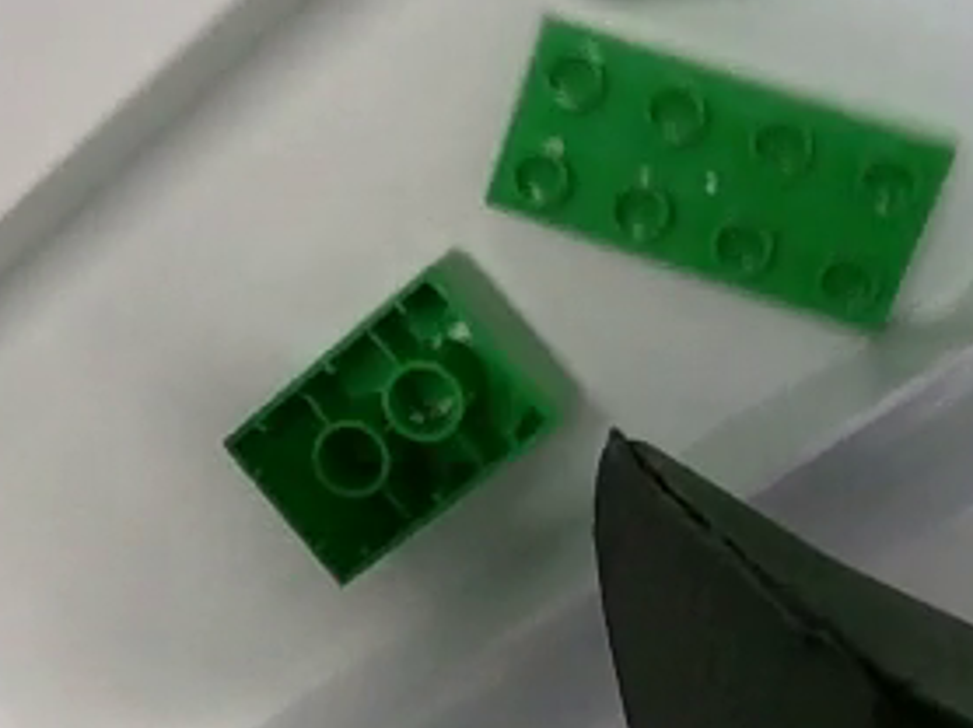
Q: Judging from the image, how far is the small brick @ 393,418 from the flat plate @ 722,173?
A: 6.3 cm
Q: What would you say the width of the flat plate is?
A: 3.0 cm
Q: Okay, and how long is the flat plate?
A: 6.2 cm
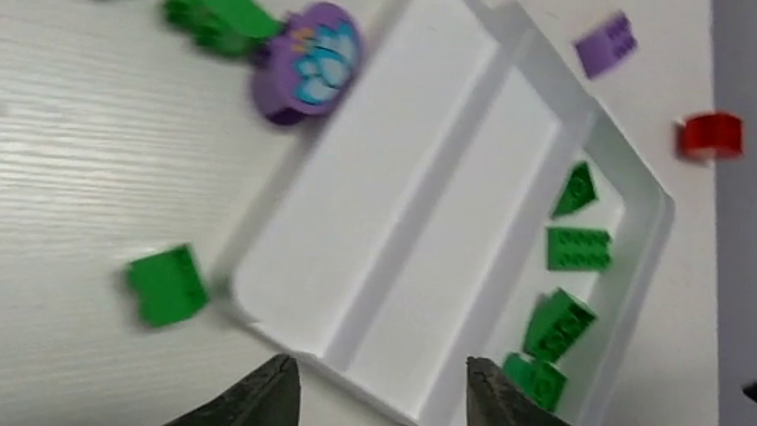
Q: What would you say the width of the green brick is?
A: 3.2 cm
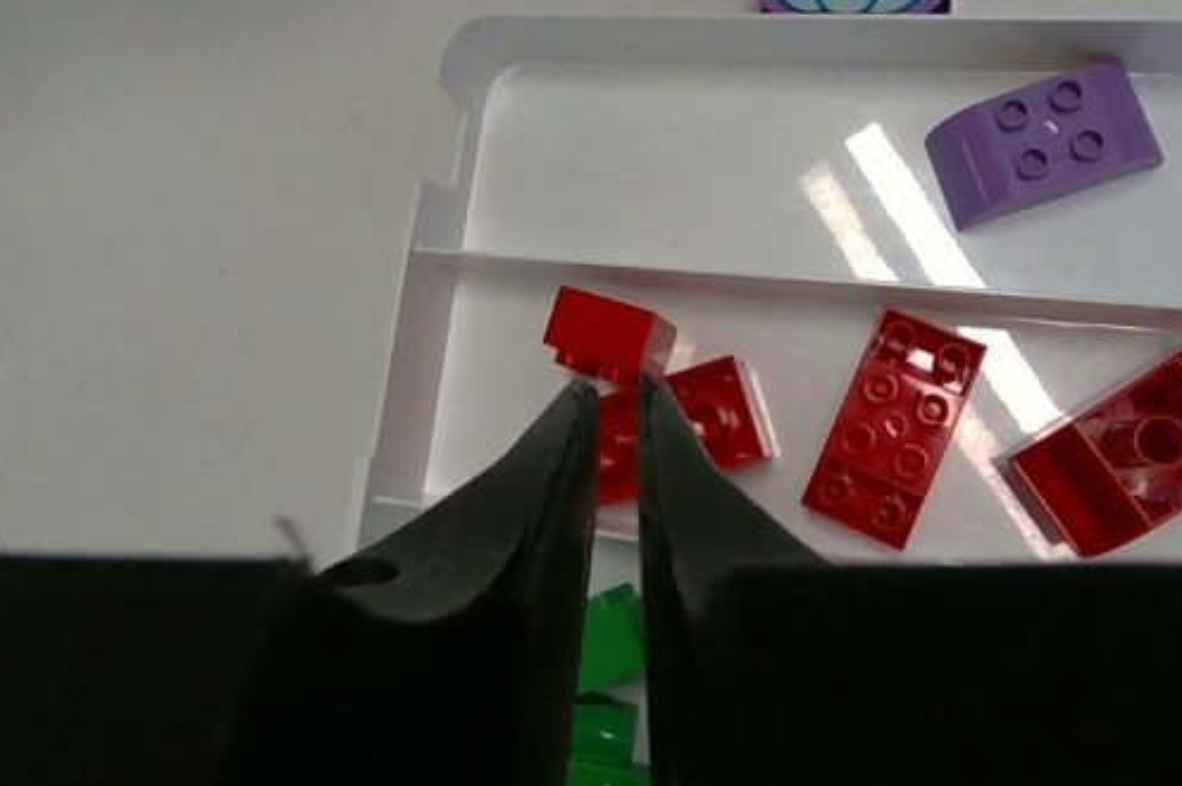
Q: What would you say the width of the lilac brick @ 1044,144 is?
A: 3.5 cm
